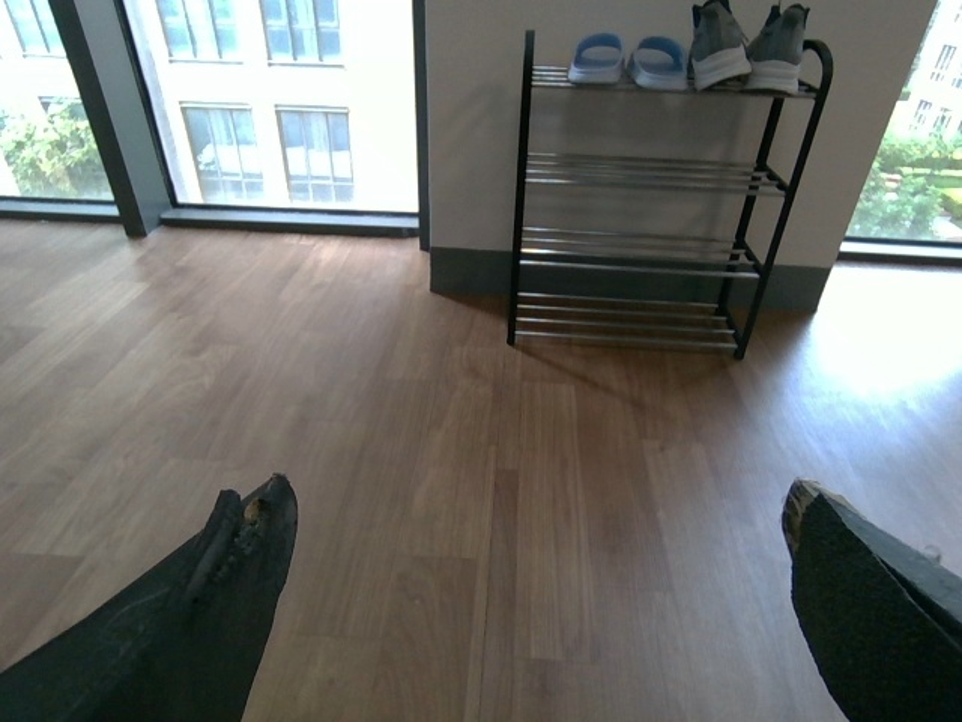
Input: If the grey sneaker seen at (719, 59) were pushed directly toward the centre of the photo, which way would it move in the image, left or right?
Output: left
Input: If the grey sneaker were knocked straight sideways toward the closer of the photo's left and right edges, which edge would it head for, right or left?
Output: right
